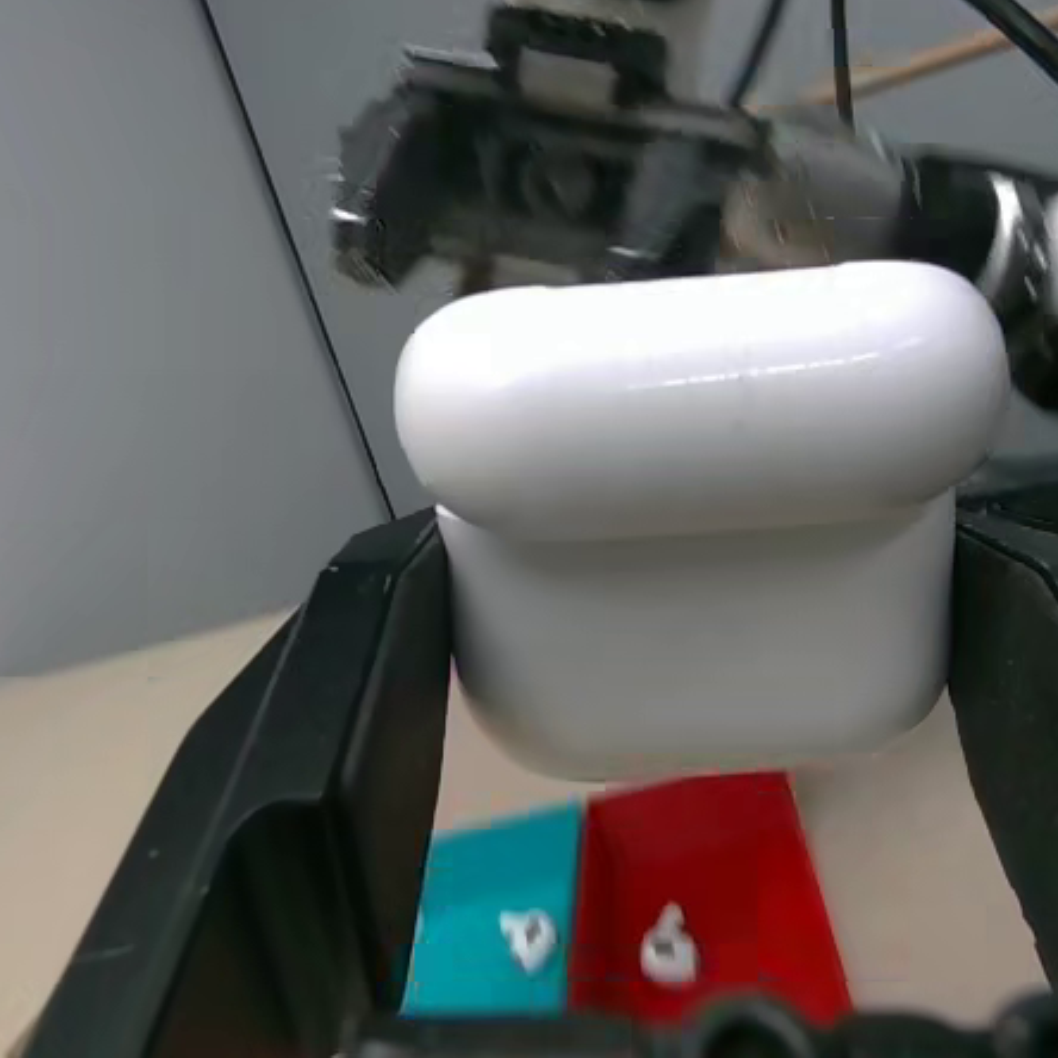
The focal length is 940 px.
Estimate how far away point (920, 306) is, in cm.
7.4
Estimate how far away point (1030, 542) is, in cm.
8.1
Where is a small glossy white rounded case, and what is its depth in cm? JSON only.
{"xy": [692, 480], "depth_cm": 7.7}
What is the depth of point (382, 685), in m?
0.068
